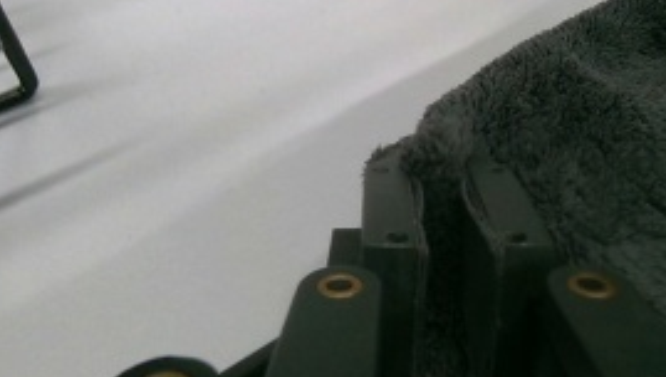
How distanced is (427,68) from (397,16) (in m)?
0.02

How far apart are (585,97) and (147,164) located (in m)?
0.11

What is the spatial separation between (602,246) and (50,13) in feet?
0.54

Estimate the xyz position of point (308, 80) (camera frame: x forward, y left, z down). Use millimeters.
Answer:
(163, 7, -33)

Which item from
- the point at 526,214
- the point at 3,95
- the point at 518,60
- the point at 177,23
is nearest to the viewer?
the point at 526,214

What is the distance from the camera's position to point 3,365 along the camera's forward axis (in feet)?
0.39

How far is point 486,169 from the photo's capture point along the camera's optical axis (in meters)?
0.09

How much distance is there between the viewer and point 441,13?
0.603ft

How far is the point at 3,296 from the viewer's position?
12.4 cm

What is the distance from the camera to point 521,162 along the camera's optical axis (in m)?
0.12

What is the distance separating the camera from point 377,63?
6.67 inches

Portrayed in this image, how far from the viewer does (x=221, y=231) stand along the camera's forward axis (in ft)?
0.45

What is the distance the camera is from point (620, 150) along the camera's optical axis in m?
0.13

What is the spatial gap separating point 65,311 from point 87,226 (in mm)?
20

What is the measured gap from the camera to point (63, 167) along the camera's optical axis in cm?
14.1

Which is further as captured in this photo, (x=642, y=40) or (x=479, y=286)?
(x=642, y=40)

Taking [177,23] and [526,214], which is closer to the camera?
[526,214]

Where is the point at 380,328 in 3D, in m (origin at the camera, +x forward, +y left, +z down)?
(0.063, -0.006, 0.016)

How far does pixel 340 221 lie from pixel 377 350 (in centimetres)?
8.3

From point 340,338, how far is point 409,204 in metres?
0.03

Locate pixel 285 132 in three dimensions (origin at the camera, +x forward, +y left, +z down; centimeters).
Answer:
(15.3, 1.3, -1.6)

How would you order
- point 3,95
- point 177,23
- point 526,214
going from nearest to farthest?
point 526,214, point 3,95, point 177,23

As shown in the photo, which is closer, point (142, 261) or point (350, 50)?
point (142, 261)
